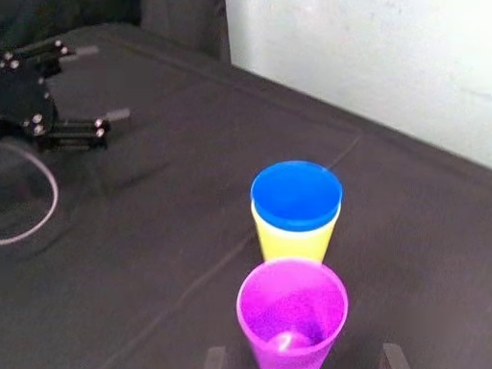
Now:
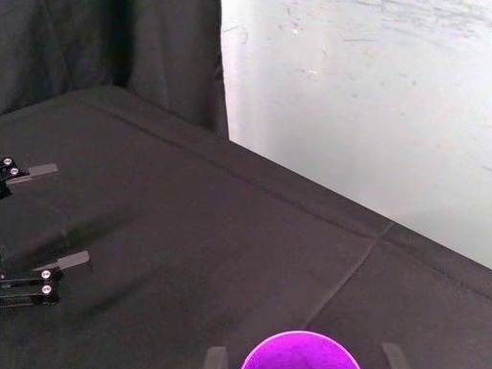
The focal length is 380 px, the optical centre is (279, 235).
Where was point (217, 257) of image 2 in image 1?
[226, 148]
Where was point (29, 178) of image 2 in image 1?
[76, 57]
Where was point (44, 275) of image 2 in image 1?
[97, 123]
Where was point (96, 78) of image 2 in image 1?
[105, 15]
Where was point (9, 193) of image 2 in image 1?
[60, 71]
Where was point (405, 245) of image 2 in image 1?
[385, 138]
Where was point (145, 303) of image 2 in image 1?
[167, 180]
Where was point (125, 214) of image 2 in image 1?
[144, 120]
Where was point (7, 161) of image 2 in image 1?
[57, 43]
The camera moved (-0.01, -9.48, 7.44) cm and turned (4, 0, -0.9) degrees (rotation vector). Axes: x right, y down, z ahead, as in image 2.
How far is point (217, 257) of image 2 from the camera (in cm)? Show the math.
Match in image 1: (226, 148)
Lens distortion: small
With the camera's turn undone = (226, 148) rotated by (-4, 0, 0.9) degrees = (228, 175)
Parallax in y = 175 - 257 = -82 px
Pixels from centre = 175 - 235 = -60 px
Depth = (focal length · move down - pixels from centre · move ahead) / parallax = (380 · (-9.48) - (-60) · 7.44) / (-82) = (-3602.4 - (-446.4)) / (-82) = -3156 / (-82) = 38.5 cm
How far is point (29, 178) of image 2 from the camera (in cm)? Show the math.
Match in image 1: (76, 57)
Lens distortion: small
With the camera's turn undone = (76, 57) rotated by (-4, 0, 0.9) degrees = (85, 85)
Parallax in y = 85 - 178 = -93 px
Pixels from centre = 85 - 235 = -150 px
Depth = (focal length · move down - pixels from centre · move ahead) / parallax = (380 · (-9.48) - (-150) · 7.44) / (-93) = (-3602.4 - (-1116)) / (-93) = -2486.4 / (-93) = 26.7 cm
